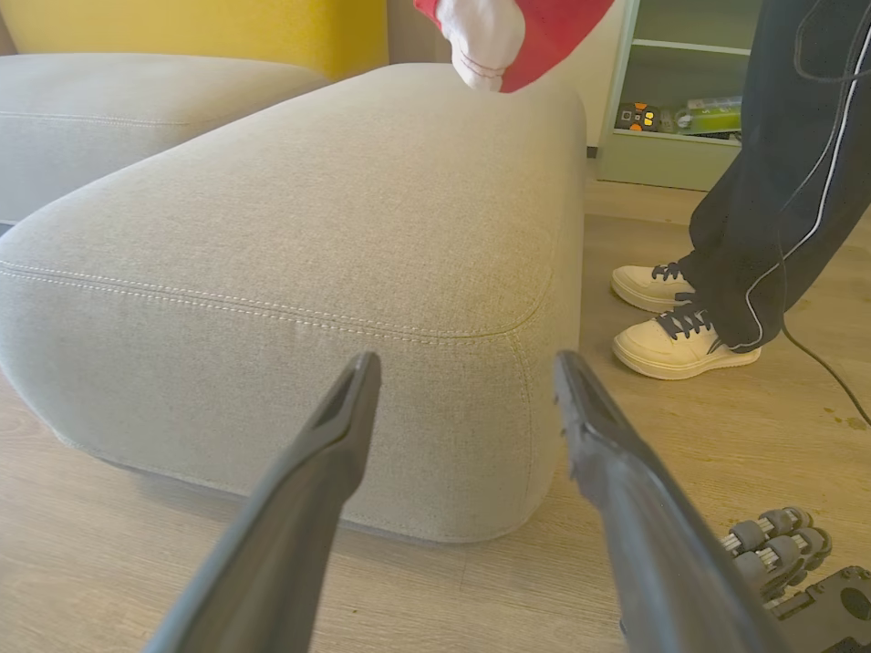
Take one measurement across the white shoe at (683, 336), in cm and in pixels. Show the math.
Real size ~ 12.5 cm
Opposite edges: (677, 308), (693, 376)
Size in the image = sqrt((693 - 677)**2 + (376 - 308)**2) = 70 px
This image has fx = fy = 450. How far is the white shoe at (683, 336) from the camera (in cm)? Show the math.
Depth = focal length * real size / size in the image = 450 * 12.5 / 70 = 80.4 cm
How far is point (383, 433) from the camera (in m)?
0.344
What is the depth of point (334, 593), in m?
0.480
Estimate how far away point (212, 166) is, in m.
0.466
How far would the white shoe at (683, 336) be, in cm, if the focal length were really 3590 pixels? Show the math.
Depth = focal length * real size / size in the image = 3590 * 12.5 / 70 = 641.1 cm
